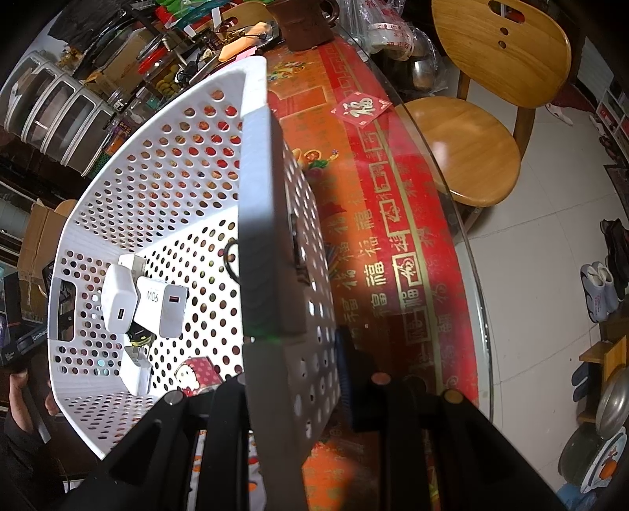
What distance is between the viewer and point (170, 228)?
0.770 ft

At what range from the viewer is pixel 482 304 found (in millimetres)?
148

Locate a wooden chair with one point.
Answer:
[491,98]

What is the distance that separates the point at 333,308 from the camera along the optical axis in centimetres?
16.9

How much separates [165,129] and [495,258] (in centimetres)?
106.8

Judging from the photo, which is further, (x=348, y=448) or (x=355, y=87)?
(x=355, y=87)

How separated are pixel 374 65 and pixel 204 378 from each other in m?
0.428

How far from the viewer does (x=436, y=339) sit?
15.1 centimetres

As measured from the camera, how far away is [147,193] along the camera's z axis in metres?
0.179

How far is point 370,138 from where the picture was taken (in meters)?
0.209

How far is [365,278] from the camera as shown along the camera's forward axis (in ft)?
0.583

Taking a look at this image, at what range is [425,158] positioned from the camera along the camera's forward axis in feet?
0.611

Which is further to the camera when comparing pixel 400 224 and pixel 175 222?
pixel 175 222

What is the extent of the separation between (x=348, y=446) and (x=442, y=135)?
76.5 cm

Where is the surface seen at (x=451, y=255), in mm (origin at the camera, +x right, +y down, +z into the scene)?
(105, -9, 161)

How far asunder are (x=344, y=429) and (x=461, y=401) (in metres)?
0.119

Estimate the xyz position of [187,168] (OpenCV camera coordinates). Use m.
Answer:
(-0.101, -0.081, 0.165)

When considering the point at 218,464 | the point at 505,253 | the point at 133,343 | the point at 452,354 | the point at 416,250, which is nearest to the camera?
the point at 218,464
